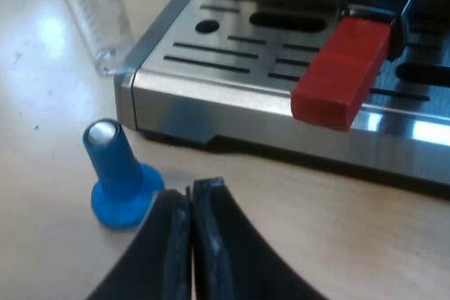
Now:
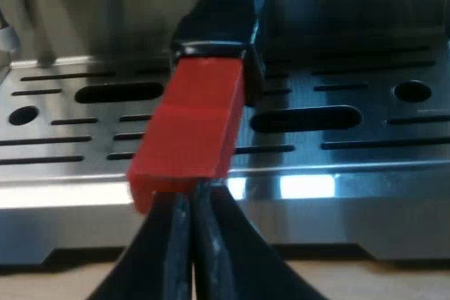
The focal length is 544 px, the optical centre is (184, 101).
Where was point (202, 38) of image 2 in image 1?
[364, 4]
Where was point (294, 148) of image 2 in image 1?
[428, 99]
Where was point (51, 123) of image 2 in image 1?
[228, 38]
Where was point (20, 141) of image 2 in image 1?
[202, 47]
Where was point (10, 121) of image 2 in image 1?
[196, 30]
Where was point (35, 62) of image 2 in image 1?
out of view
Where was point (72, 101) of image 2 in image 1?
[247, 22]
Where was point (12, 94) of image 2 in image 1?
[200, 6]
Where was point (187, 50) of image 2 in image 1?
[351, 11]
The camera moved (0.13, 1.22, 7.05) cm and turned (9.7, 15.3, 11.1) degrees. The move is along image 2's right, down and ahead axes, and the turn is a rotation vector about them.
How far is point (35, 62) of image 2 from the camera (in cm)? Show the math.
In image 1: out of view, so can't triangulate
Depth ≈ 37.8 cm
